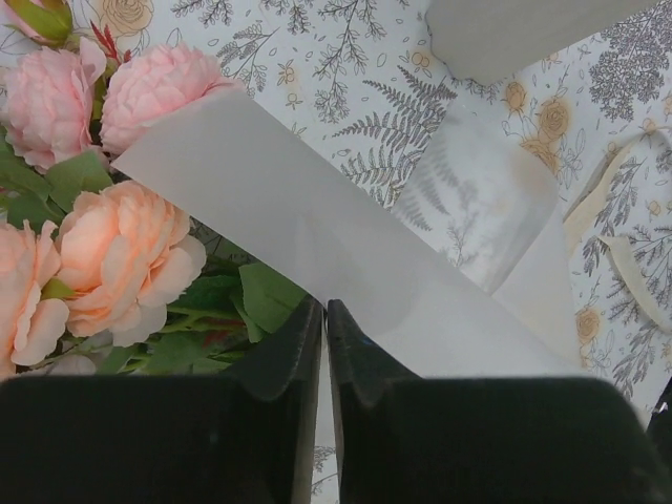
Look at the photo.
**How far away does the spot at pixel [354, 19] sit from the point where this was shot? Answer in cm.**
27.3 centimetres.

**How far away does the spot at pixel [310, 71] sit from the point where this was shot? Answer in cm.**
26.9 centimetres.

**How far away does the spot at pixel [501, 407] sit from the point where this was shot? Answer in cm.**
3.2 centimetres.

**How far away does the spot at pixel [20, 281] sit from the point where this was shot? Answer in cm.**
15.8 centimetres.

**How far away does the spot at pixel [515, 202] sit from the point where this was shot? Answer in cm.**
31.6 centimetres.

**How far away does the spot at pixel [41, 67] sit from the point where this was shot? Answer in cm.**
17.8 centimetres.

